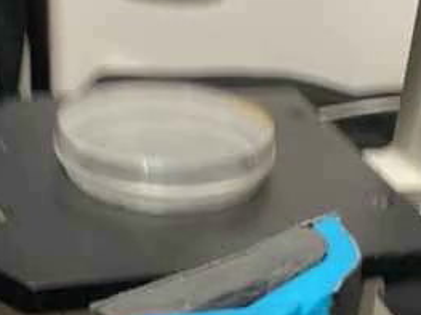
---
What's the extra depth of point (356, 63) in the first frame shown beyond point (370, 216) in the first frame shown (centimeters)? 87.9
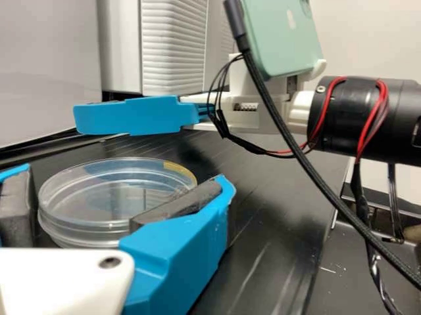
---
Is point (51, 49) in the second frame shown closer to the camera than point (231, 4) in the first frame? yes
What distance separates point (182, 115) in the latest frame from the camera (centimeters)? 27.5
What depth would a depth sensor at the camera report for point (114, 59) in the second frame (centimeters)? 46.6
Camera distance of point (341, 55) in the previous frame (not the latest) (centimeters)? 116.4
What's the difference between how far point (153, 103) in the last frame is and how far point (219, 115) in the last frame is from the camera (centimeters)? 4.7
